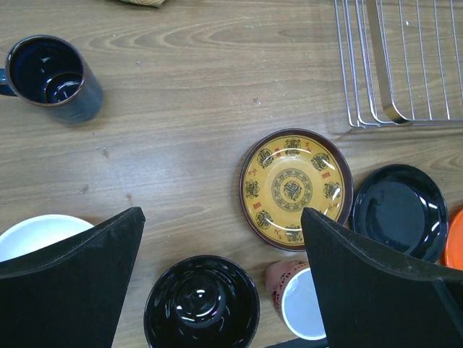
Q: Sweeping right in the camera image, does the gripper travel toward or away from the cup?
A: Away from.
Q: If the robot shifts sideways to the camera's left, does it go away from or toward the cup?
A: Toward.
